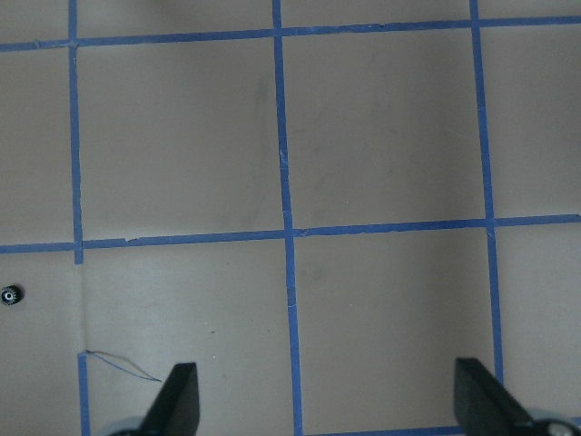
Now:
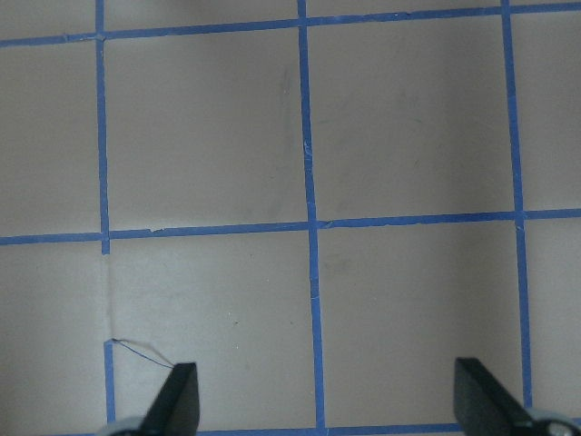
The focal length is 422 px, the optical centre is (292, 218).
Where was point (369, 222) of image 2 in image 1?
[345, 230]
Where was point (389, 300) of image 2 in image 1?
[365, 306]
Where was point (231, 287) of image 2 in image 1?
[207, 296]
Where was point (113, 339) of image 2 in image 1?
[86, 350]
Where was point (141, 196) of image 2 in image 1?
[115, 205]
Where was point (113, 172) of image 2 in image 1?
[86, 180]
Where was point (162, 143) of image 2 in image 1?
[136, 152]
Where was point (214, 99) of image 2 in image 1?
[190, 108]
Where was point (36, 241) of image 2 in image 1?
[7, 251]
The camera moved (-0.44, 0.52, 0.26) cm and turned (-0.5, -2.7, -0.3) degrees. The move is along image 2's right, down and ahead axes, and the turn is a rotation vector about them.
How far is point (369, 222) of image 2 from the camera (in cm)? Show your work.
In image 1: (345, 230)
Lens distortion: small
Corrected for the turn = (345, 230) rotated by (0.5, 2.7, 0.3) degrees = (365, 227)
Parallax in y = 227 - 222 = 5 px, too small to triangulate
Depth by eye ~ 49.1 cm
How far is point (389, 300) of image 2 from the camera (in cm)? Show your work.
In image 1: (365, 306)
Lens distortion: small
Corrected for the turn = (365, 306) rotated by (0.5, 2.7, 0.3) degrees = (385, 303)
Parallax in x = 385 - 389 = -4 px, too small to triangulate
Depth by eye ~ 48.9 cm
